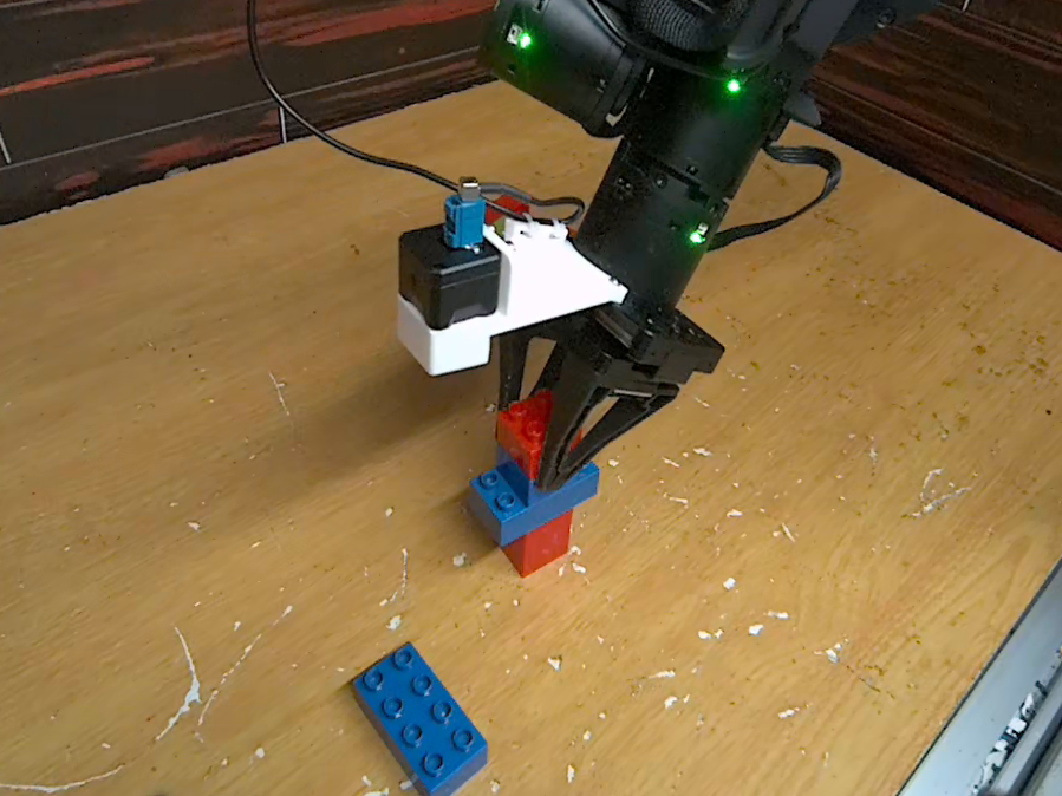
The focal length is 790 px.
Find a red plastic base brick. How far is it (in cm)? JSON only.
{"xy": [545, 543], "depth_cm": 43.8}
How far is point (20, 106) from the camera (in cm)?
59.1
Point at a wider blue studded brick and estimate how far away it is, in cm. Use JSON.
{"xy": [403, 696], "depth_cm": 36.8}
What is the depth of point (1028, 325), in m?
0.662
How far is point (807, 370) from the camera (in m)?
0.591
